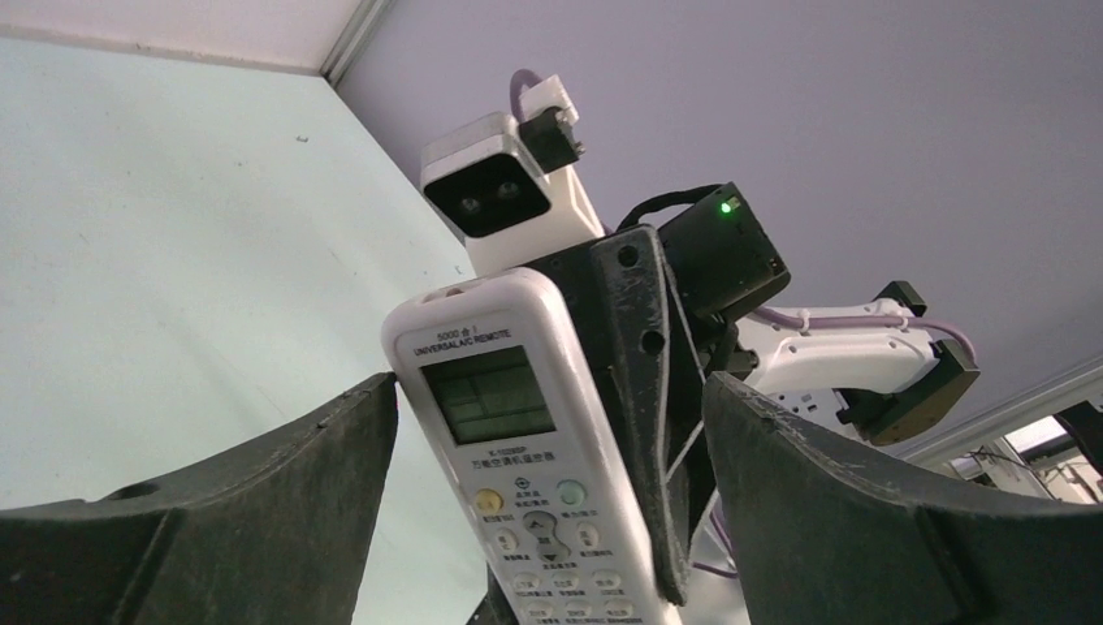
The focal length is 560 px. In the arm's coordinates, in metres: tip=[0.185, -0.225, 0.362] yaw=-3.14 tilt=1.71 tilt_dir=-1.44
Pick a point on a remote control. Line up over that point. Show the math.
Remote control: pixel (520, 442)
Going straight down, the gripper lands at: (549, 384)
Gap right in the picture ≈ -0.001 m
Gap up in the picture ≈ -0.014 m
Picture right, in the arm's axes = (cos(yaw), sin(yaw)) = (cos(-3.14), sin(-3.14)) = (-1.000, -0.002)
Picture up, in the arm's axes = (-sin(yaw), cos(yaw)) = (0.002, -1.000)
Move = gap right · picture right + gap up · picture up = -0.001 · (-1.000, -0.002) + (-0.014) · (0.002, -1.000) = (0.001, 0.014) m
Target = tip + move = (0.185, -0.225) + (0.001, 0.014) = (0.186, -0.211) m
Distance to move = √(0.001² + 0.014²) = 0.014 m
Lined up before moving (within 0.02 m)? 0.014 < 0.02, so yes
